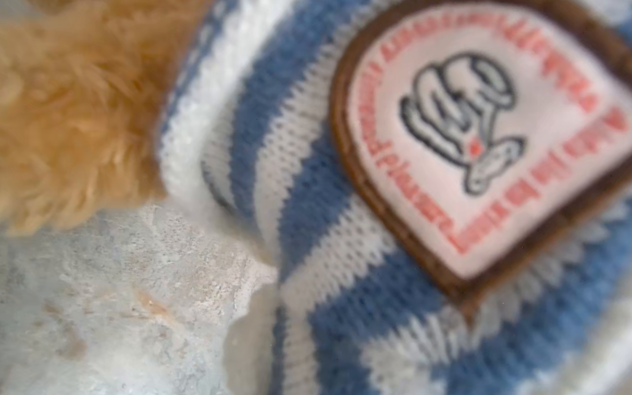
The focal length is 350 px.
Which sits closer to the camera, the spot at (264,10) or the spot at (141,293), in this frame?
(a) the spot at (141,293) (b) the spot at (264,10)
b
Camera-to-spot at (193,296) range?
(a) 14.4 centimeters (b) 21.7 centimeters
b
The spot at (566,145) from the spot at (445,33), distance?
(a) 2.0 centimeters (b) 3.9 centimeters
a
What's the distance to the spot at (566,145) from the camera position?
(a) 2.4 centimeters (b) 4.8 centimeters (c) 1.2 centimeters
b
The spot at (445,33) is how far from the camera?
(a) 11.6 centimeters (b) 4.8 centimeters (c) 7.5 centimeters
b
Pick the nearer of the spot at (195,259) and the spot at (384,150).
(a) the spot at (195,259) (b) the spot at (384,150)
b
